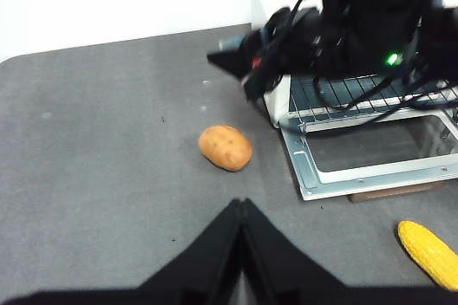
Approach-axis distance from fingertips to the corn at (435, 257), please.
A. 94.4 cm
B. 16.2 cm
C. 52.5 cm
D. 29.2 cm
D.
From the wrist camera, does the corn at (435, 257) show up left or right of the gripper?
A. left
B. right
B.
